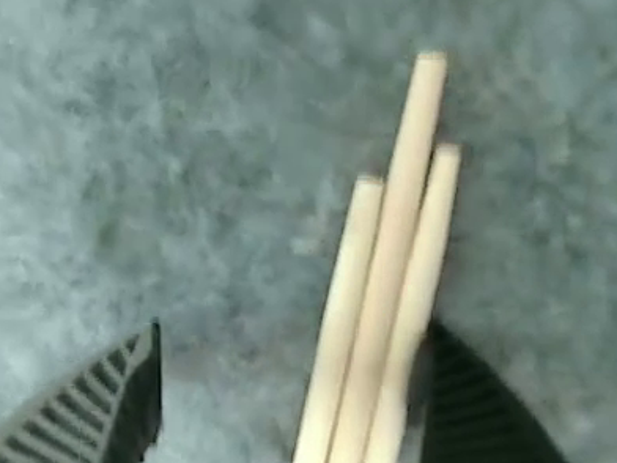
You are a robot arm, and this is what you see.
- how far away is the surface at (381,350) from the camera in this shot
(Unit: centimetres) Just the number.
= 12.6
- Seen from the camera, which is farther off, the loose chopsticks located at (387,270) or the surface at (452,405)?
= loose chopsticks located at (387,270)
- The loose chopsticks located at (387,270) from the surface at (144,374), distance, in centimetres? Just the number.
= 4.4
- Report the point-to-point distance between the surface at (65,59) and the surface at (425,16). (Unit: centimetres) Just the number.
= 5.9
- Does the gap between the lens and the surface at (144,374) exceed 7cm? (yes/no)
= Yes
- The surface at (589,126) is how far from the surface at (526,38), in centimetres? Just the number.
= 1.7
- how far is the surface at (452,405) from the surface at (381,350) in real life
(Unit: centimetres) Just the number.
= 2.6
